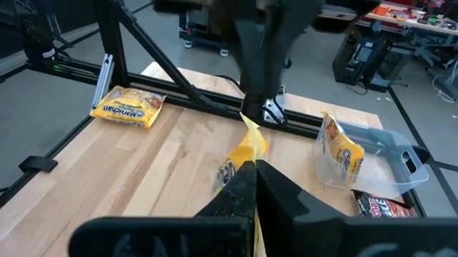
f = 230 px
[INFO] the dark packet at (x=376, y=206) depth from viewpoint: 17.0 inches.
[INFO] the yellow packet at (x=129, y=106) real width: 5.4 inches.
